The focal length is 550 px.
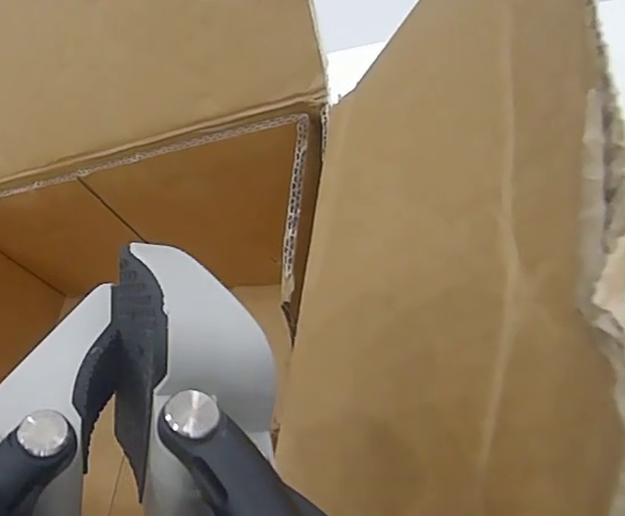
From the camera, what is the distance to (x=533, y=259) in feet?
0.376

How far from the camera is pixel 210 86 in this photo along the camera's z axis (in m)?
0.248

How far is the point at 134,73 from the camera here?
255 millimetres

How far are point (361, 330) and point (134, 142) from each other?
173mm

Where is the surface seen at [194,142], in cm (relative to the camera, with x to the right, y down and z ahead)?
(-5.7, -5.6, 26.4)

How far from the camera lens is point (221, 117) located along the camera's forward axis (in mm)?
253

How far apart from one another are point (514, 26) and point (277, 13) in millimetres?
117

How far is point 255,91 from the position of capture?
0.801ft

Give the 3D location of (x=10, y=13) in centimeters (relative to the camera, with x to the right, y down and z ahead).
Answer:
(-15.4, -13.2, 25.9)

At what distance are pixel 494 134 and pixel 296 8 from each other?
0.401ft

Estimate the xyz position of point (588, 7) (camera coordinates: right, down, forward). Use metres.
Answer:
(0.047, -0.043, 0.112)

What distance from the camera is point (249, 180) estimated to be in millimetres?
287

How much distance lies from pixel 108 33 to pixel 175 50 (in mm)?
37

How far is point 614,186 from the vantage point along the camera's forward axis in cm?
9.9

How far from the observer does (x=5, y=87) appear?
28.0 cm

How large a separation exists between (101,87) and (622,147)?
9.19 inches

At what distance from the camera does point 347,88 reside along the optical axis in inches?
18.57
